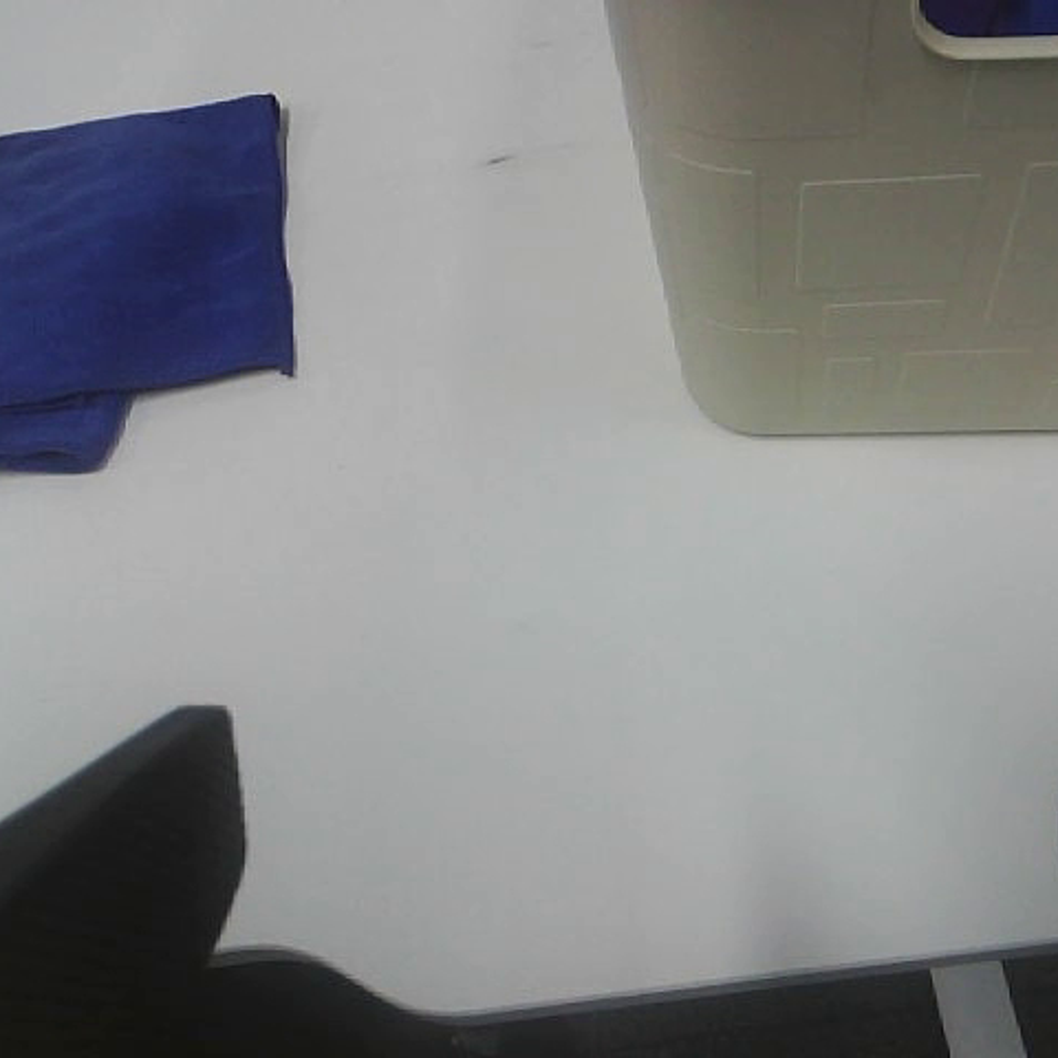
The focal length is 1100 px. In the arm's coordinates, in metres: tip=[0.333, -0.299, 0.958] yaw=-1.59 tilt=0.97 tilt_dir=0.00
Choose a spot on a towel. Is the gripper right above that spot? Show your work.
Towel: pixel (106, 265)
Going straight down, the gripper lands: below the picture
Offset right in the picture ≈ -0.226 m
Offset up in the picture ≈ 0.303 m
Picture right, in the arm's axes = (cos(yaw), sin(yaw)) = (cos(-1.59), sin(-1.59)) = (-0.019, -1.000)
Picture up, in the arm's axes = (-sin(yaw), cos(yaw)) = (1.000, -0.019)
Move = offset right × picture right + offset up × picture up = -0.226 × (-0.019, -1.000) + 0.303 × (1.000, -0.019) = (0.307, 0.220) m
New position = tip + move = (0.333, -0.299) + (0.307, 0.220) = (0.640, -0.079) m
Length of the move = √(0.307² + 0.220²) = 0.378 m
Lined up (within 0.02 m)? 0.378 ≥ 0.02, so no
